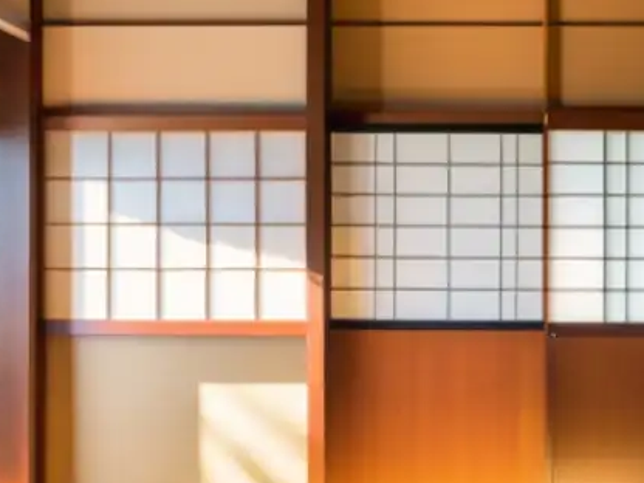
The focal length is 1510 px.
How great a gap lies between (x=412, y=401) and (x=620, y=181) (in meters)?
1.31

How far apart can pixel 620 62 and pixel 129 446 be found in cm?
268

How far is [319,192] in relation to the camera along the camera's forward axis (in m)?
6.43

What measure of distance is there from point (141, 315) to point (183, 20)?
1.27 meters

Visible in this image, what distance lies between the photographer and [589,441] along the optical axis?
6.35 meters

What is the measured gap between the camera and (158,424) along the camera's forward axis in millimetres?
6581

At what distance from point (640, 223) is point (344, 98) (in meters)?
1.39

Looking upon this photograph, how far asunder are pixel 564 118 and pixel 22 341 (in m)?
2.48

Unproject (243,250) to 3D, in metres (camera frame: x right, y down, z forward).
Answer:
(-0.33, 0.04, 6.58)

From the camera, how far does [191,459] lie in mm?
6551

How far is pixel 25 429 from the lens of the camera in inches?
256

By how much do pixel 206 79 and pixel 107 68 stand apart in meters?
0.43

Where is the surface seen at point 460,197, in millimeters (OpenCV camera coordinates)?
(599, -192, 6511)

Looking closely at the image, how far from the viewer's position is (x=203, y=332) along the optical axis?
6554mm

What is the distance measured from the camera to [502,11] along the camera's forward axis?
6455mm

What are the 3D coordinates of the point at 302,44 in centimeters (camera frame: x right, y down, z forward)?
(-8, -84, 652)

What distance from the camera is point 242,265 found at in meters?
6.58

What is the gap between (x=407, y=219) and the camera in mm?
6535
